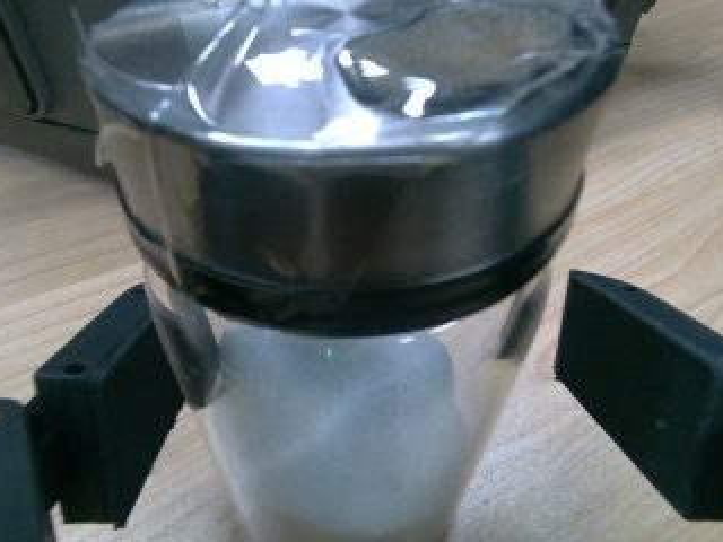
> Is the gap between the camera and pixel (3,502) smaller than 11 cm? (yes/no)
yes
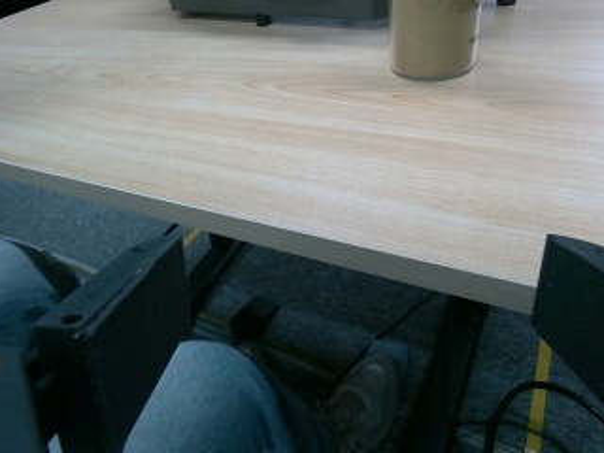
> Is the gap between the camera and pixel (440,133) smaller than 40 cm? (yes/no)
yes
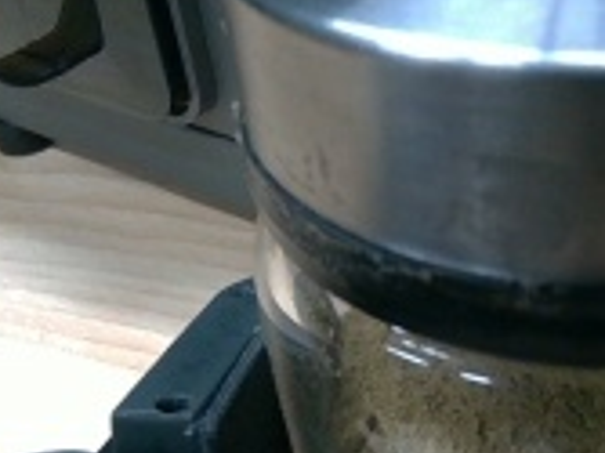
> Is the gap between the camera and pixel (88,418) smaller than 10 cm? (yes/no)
no
